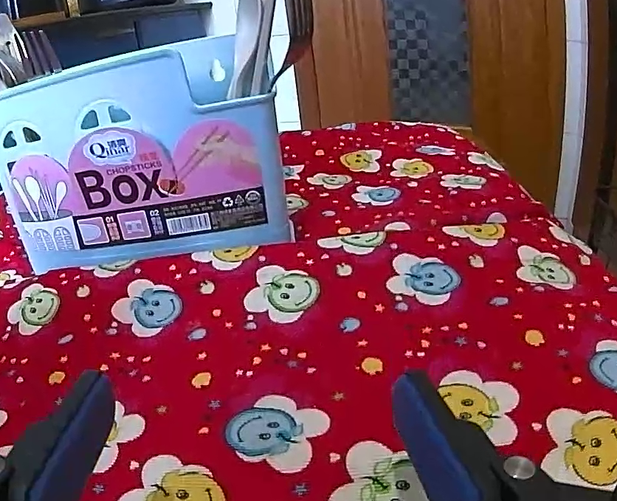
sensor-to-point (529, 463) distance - 7.5 centimeters
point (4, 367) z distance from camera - 19.7 centimeters
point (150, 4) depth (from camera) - 111.6 centimeters
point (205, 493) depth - 13.7 centimeters
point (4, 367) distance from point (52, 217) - 10.4 centimeters
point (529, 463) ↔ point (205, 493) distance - 10.8 centimeters
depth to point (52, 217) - 25.6 centimeters
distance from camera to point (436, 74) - 129.9 centimeters
